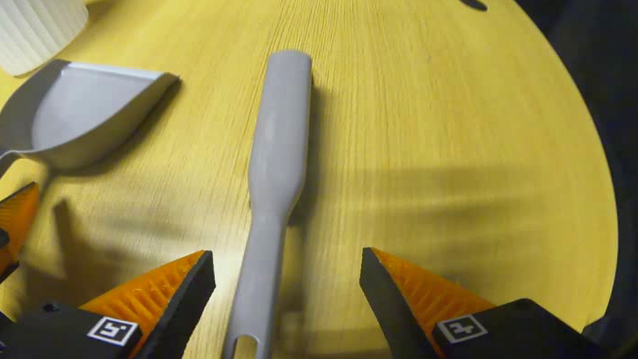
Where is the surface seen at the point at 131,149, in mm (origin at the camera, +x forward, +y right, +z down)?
(217, -157, -28)

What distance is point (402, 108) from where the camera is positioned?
0.26 m

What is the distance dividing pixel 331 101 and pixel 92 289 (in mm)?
267

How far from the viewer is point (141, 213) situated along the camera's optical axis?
198 mm

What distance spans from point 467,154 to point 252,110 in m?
0.19

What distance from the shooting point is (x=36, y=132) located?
20.3cm

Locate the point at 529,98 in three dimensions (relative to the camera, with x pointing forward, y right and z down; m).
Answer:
(0.287, 0.260, -0.104)

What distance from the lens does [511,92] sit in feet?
0.94

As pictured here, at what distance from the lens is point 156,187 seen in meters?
0.21

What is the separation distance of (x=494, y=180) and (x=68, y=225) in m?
0.37

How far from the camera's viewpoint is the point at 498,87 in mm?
286

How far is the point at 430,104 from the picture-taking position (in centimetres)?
26.3

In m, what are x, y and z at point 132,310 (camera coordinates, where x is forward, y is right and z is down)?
(0.081, -0.063, 0.054)

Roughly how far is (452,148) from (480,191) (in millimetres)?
49

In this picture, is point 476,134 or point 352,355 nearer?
point 352,355

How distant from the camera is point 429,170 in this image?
0.23 metres

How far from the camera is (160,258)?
7.29 inches

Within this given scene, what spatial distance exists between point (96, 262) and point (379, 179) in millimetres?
234

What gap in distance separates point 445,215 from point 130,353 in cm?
22.2
